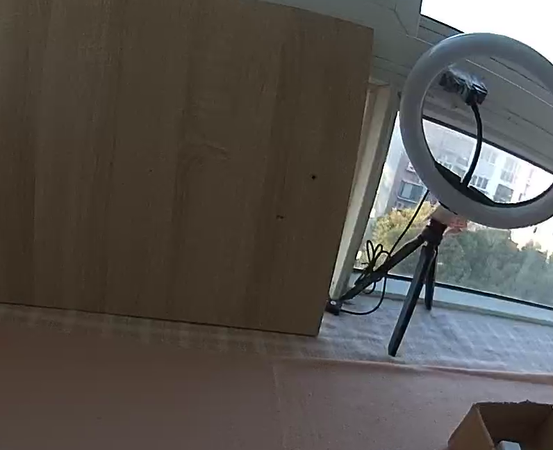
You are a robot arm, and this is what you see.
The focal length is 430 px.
the spot at (128, 103) camera distance: 454 millimeters.
est. distance the spot at (422, 211) to the spot at (35, 352): 546 millimeters.
sensor-to-spot at (35, 352) distance: 403 millimeters.
Euclidean the spot at (184, 338)–the spot at (137, 414): 138 millimeters.
distance camera to the spot at (431, 112): 602 millimeters.
depth to the spot at (114, 330): 475 millimeters.
